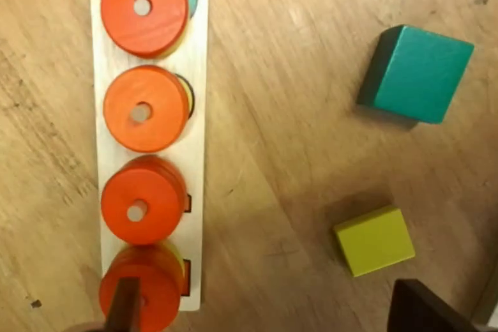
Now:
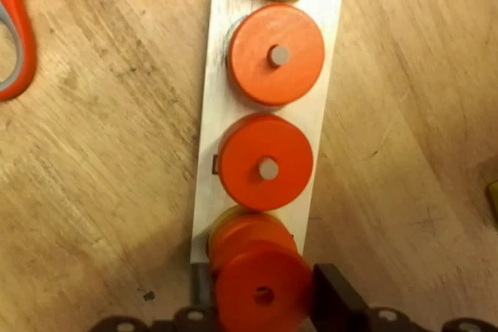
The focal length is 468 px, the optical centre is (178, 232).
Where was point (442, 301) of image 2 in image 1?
[296, 325]
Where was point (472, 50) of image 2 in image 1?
[313, 105]
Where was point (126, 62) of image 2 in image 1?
[10, 98]
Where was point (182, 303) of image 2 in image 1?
[66, 312]
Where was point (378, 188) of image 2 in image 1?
[235, 222]
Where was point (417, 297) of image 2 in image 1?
[273, 320]
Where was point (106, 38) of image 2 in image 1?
out of view
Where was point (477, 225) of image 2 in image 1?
[324, 260]
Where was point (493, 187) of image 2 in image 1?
[335, 228]
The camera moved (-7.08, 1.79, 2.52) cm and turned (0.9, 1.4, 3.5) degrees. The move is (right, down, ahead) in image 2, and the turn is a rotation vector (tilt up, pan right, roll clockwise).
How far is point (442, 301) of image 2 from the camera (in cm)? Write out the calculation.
In image 1: (296, 325)
Lens distortion: small
Corrected for the turn = (296, 325) rotated by (-0.9, -1.4, -3.5) degrees = (290, 325)
Parallax in x = 290 - 442 = -152 px
Pixels from centre = 290 - 178 = 112 px
Depth = (focal length · move right - pixels from centre · move ahead) / parallax = (468 · (-7.08) - 112 · 2.52) / (-152) = (-3313.44 - 282.24) / (-152) = -3595.68 / (-152) = 23.7 cm
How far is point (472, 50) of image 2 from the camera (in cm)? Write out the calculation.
In image 1: (313, 105)
Lens distortion: small
Corrected for the turn = (313, 105) rotated by (-0.9, -1.4, -3.5) degrees = (292, 106)
Parallax in x = 292 - 472 = -180 px
Pixels from centre = 292 - 178 = 114 px
Depth = (focal length · move right - pixels from centre · move ahead) / parallax = (468 · (-7.08) - 114 · 2.52) / (-180) = (-3313.44 - 287.28) / (-180) = -3600.72 / (-180) = 20.0 cm
